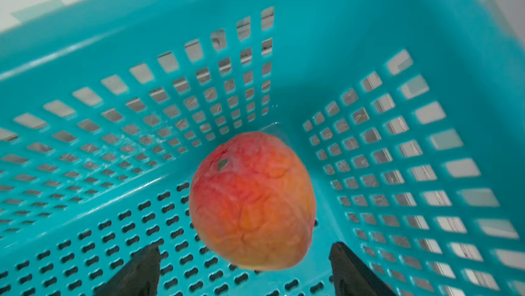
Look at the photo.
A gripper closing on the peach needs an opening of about seven centimetres.
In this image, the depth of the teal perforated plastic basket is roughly nine centimetres.
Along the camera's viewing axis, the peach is nine centimetres out.
